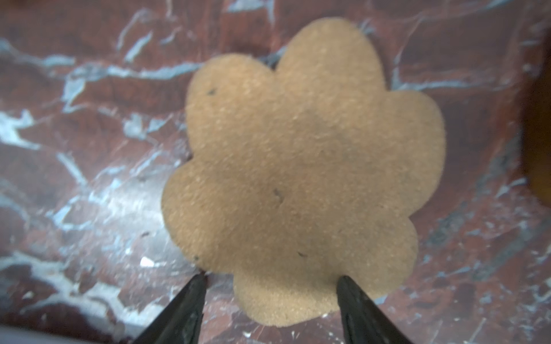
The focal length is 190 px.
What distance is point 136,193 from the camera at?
I'd say 8.3 cm.

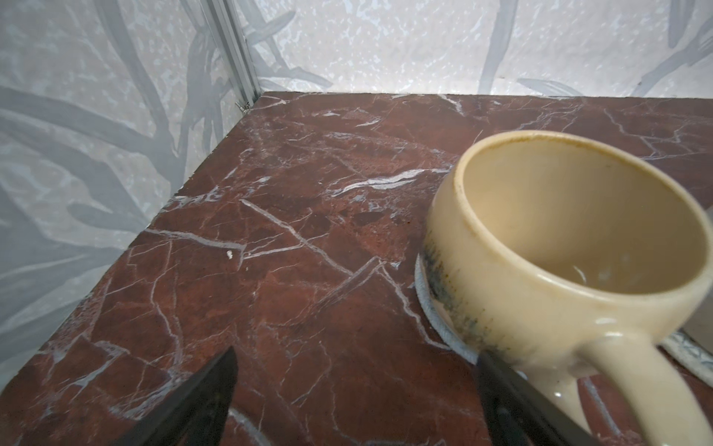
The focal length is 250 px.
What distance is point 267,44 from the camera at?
I'd say 40.1 cm.

